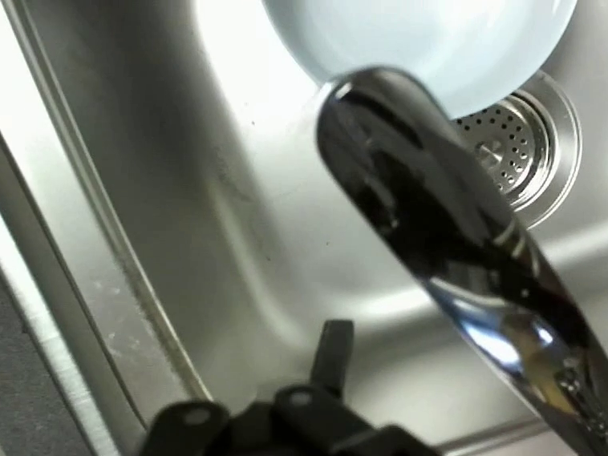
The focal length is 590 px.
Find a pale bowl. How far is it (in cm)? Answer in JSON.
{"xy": [425, 41], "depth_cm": 38.6}
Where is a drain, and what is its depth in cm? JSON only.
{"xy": [508, 149], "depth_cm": 41.9}
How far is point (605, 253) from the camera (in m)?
0.443
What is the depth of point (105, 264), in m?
0.262
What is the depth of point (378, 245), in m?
0.428
